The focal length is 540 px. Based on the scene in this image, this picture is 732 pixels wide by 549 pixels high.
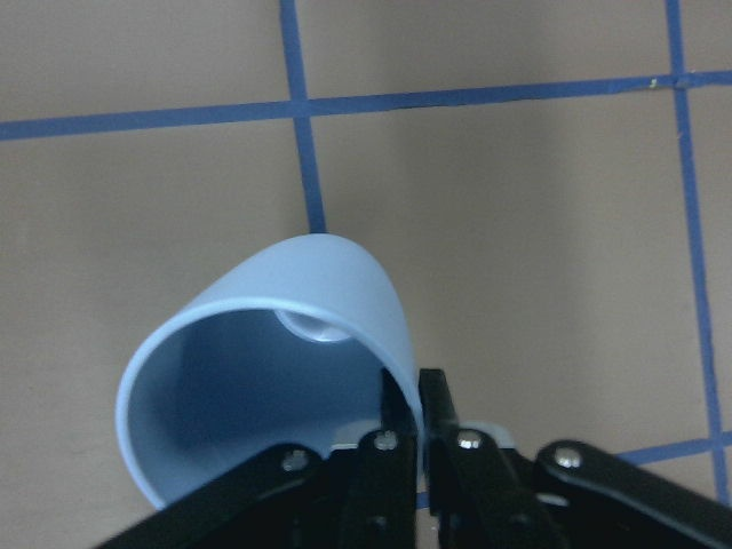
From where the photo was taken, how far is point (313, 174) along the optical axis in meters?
0.309

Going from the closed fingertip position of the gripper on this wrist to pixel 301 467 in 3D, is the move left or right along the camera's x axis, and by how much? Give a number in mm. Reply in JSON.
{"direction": "left", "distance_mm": 26}

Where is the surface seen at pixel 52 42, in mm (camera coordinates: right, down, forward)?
(-173, -123, 285)

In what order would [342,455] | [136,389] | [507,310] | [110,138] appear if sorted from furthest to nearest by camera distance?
[507,310]
[110,138]
[136,389]
[342,455]

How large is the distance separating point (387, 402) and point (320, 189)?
19.6 centimetres

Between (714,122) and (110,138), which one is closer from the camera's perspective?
(110,138)

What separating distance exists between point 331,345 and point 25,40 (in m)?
0.233

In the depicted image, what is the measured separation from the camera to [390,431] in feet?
0.389

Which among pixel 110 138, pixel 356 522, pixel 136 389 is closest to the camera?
pixel 356 522

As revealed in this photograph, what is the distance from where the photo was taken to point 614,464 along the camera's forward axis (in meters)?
0.104

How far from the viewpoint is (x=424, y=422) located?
13.5cm

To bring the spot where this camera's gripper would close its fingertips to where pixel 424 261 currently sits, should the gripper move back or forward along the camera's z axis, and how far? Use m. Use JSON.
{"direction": "forward", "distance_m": 0.161}

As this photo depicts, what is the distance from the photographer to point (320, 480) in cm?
10.6

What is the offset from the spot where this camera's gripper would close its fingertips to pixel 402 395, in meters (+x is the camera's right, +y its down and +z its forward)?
(-0.005, -0.007, -0.021)

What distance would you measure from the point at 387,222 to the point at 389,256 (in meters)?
0.020

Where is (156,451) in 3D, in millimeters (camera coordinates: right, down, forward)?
(-63, 51, 153)

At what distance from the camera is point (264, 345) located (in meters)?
0.227

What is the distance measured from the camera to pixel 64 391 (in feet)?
0.964

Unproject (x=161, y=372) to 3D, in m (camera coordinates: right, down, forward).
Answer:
(-0.065, 0.030, 0.162)

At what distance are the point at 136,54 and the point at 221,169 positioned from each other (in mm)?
76

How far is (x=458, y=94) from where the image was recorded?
0.319 metres

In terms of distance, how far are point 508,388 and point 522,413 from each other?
0.061 feet

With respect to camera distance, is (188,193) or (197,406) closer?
(197,406)

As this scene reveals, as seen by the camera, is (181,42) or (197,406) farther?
(181,42)

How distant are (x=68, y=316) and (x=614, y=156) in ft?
1.103

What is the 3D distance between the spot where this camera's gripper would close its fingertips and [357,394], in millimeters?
55

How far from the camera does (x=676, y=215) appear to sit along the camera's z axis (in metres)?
0.344
